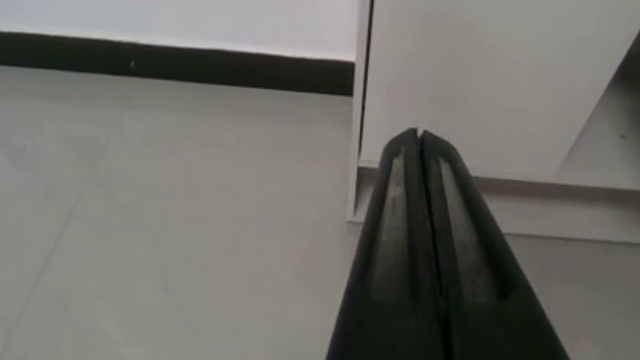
Question: Which is the more distant of the floor at [119, 270] and the spot at pixel [93, 123]?
Answer: spot at pixel [93, 123]

Question: Work out which of the spot at pixel [2, 39] and the spot at pixel [25, 303] is closer to the camera.
Answer: spot at pixel [25, 303]

Question: Can you estimate how far the floor at [119, 270] is from the spot at pixel [180, 10], in inches? Number only.
Answer: 11.1

Question: What's the z-distance of the spot at pixel [65, 125] from the camera, in inches? Number only.
Answer: 23.5

Question: What distance is the spot at pixel [163, 285] from the camera at, in inches? Number only.
Answer: 19.2

Question: If I'm looking through this camera, how far away is the spot at pixel [180, 10], in inches? Number only.
Answer: 22.2

